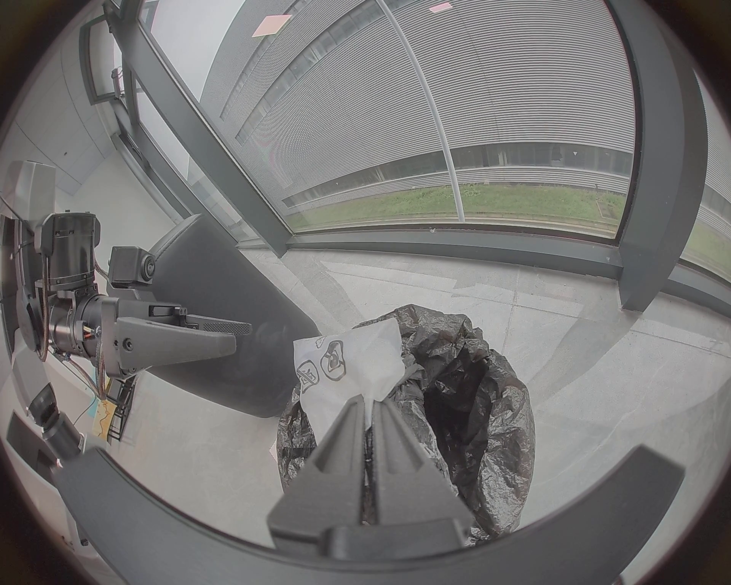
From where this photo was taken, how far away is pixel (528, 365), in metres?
0.29 m
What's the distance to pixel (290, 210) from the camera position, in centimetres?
95 cm
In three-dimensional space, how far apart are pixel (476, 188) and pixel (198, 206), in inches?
104 in
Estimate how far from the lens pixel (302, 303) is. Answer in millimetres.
743 mm
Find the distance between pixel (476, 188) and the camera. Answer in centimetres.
42 cm
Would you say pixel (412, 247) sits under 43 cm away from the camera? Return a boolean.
false
